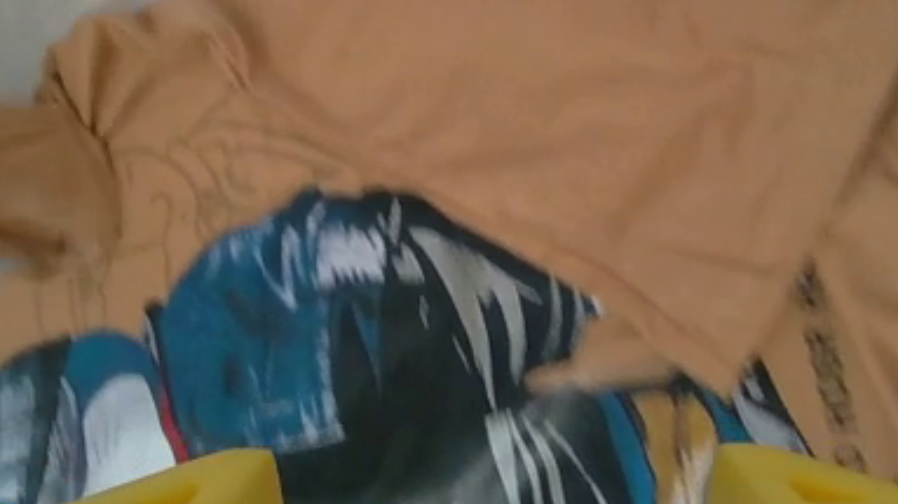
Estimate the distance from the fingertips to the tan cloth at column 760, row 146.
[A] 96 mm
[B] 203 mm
B

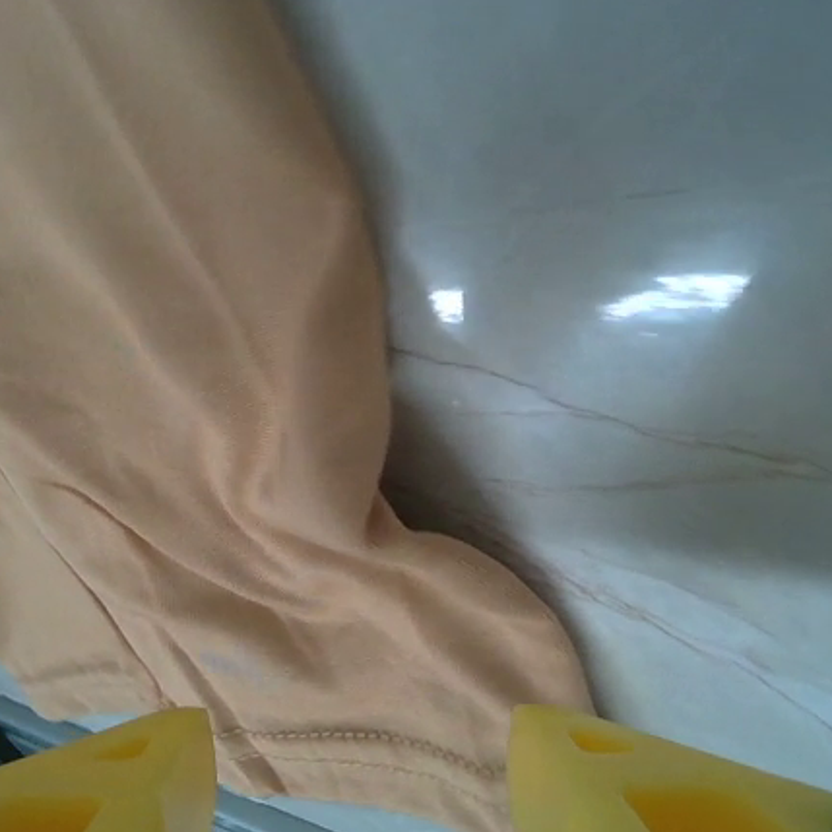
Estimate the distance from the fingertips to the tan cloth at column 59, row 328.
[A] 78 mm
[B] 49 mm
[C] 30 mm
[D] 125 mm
A

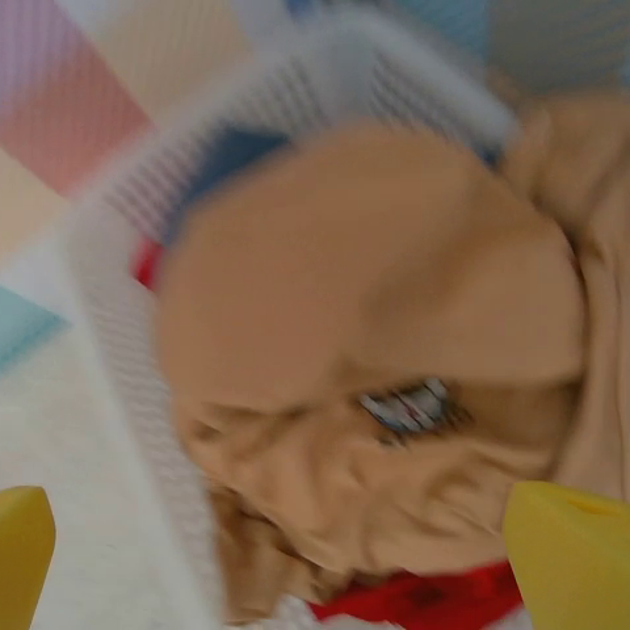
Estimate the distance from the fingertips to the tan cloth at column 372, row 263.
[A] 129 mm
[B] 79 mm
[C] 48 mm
A

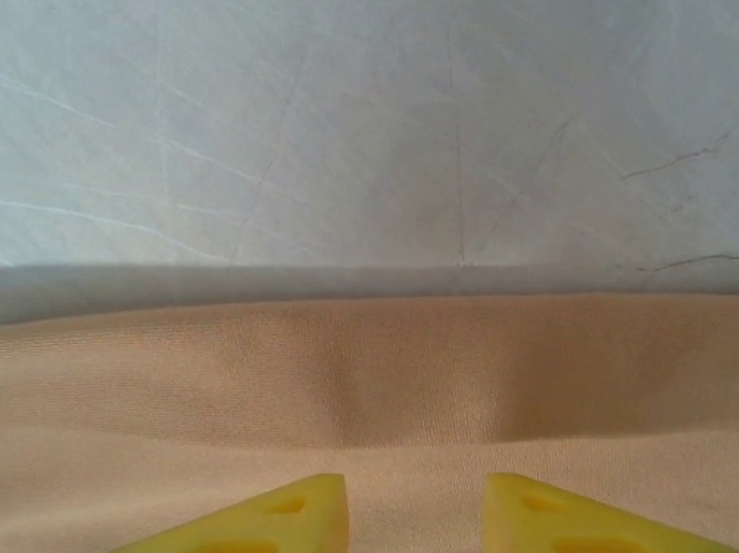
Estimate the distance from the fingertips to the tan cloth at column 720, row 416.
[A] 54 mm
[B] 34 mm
A

